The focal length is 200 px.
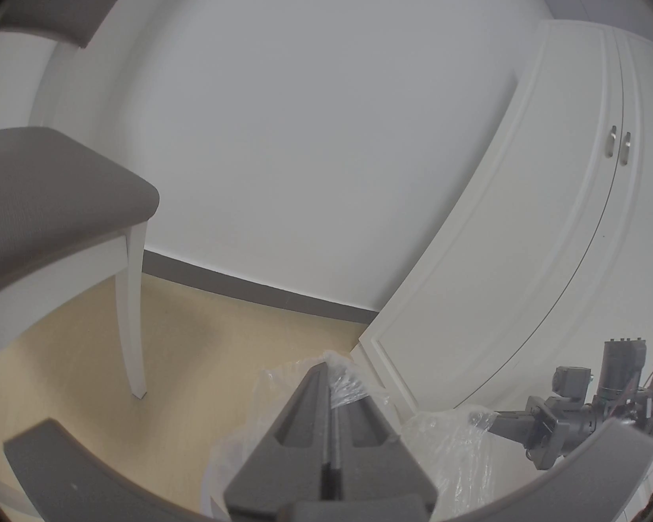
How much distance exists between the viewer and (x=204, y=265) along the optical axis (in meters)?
0.632

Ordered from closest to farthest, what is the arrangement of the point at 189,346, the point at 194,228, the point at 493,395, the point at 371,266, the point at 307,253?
the point at 493,395 → the point at 189,346 → the point at 194,228 → the point at 307,253 → the point at 371,266

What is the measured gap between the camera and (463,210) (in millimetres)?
547

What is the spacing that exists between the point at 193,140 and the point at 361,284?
2.685 feet

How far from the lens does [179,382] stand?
14.56 inches

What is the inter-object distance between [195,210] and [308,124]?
416 millimetres

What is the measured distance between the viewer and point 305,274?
0.780m

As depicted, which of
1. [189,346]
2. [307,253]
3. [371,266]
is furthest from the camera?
[371,266]

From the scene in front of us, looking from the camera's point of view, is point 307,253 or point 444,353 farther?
point 307,253

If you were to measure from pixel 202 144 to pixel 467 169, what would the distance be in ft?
3.348

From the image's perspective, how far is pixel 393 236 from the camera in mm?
825

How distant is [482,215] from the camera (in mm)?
489

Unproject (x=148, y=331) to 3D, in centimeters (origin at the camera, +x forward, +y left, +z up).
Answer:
(41.9, 47.4, -18.5)

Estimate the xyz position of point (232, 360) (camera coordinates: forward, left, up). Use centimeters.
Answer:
(50.7, 26.3, -27.7)

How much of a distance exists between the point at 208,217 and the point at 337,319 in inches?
27.95

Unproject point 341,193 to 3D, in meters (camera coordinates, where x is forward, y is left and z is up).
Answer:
(0.664, -0.051, 0.224)

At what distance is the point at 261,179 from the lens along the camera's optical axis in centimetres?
56.2

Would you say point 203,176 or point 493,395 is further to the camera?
point 203,176

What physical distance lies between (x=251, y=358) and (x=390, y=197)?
0.722 meters

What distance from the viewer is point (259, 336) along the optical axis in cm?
63.5

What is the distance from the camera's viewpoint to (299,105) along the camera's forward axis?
487mm

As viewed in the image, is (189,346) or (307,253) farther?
(307,253)

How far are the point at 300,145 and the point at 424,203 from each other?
55.4cm
